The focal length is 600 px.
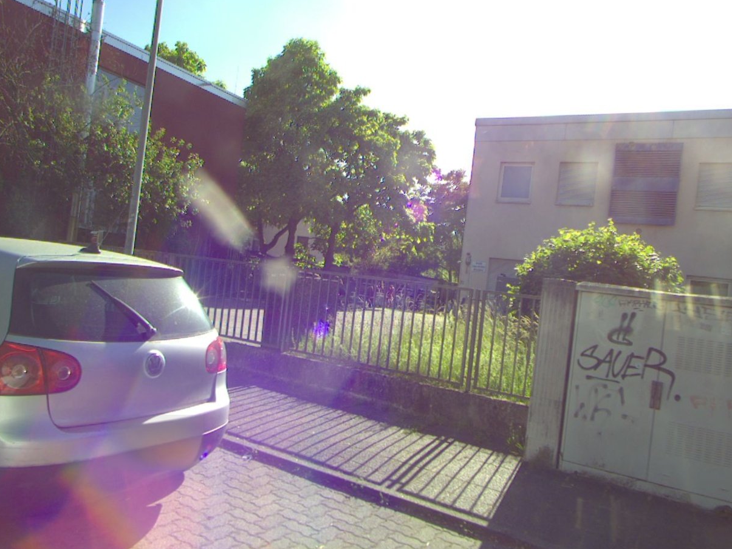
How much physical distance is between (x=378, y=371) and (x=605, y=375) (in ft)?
9.14

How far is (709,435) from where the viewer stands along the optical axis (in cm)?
464

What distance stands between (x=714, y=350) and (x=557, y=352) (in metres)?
1.17

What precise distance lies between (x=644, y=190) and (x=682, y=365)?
58.6 ft

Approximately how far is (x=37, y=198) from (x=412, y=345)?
17161 mm

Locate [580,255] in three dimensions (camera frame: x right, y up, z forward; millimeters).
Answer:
(3534, 303, 10017)

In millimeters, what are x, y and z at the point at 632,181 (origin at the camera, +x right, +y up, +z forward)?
(9194, 3103, 21036)

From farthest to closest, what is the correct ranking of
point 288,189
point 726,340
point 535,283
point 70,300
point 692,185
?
point 288,189, point 692,185, point 535,283, point 726,340, point 70,300

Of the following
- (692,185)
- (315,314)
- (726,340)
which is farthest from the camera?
(692,185)

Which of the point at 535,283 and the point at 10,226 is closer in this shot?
the point at 535,283

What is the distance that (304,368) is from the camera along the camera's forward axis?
24.0ft

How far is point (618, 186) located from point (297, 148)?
14.3m

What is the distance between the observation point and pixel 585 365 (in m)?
5.10

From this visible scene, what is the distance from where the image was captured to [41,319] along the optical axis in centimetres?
294

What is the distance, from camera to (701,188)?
20250mm

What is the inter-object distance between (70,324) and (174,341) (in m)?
0.58

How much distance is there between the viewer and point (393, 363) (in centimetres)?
720

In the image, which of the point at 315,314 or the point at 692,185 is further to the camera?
the point at 692,185

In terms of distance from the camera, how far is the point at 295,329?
8.36 m

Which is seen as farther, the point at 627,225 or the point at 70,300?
the point at 627,225

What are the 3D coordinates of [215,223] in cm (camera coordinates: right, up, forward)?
(-689, 222, 2719)

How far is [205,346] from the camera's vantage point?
11.5 ft

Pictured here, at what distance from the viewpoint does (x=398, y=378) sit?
679 centimetres
